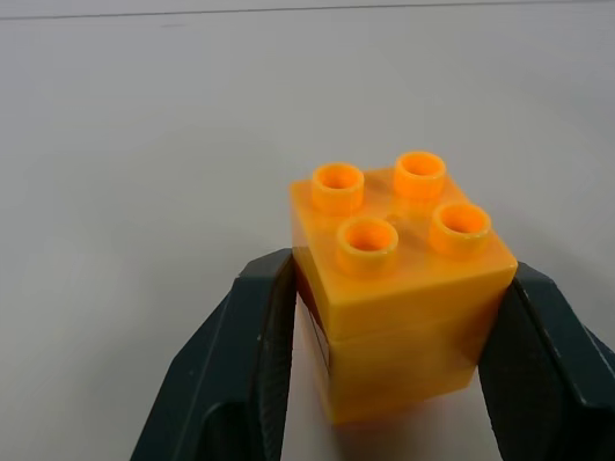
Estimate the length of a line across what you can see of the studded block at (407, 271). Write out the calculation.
True span ≈ 4.7 cm
Edge pixels: (386, 168), (434, 396)
Span in pixels = sqrt((434 - 386)^2 + (396 - 168)^2) = 233 px
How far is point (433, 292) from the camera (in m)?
0.072
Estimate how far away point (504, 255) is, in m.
0.075
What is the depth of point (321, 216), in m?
0.085
